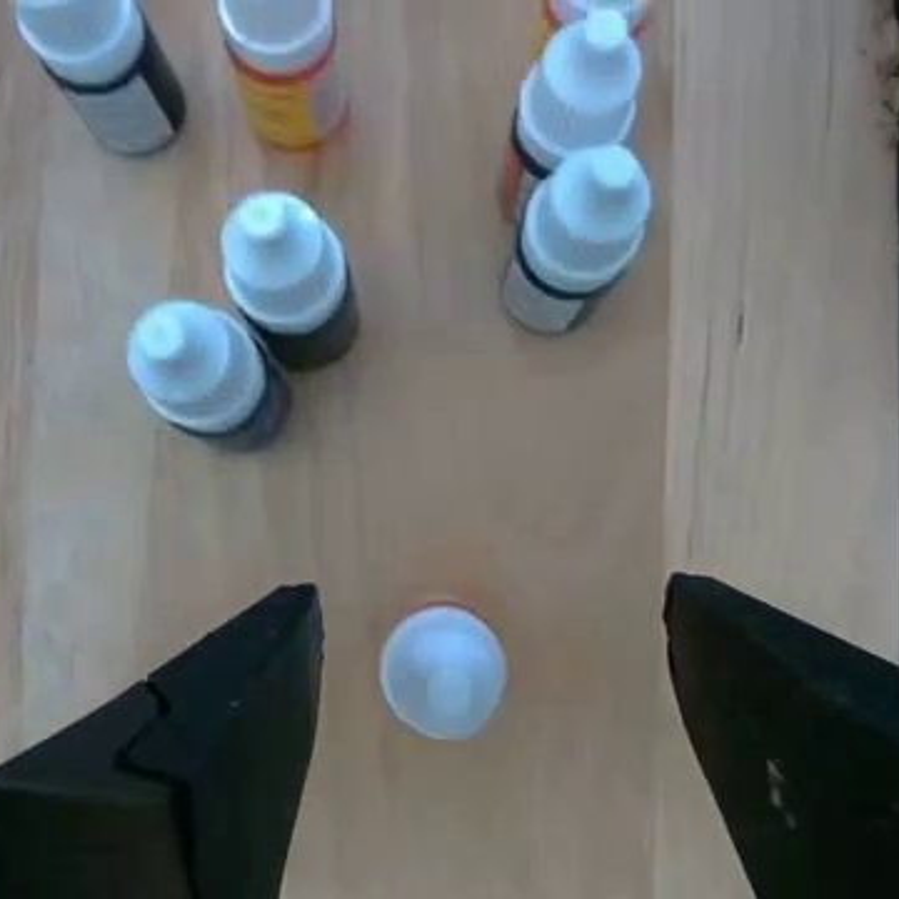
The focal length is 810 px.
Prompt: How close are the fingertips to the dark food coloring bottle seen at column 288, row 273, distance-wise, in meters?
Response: About 0.052m

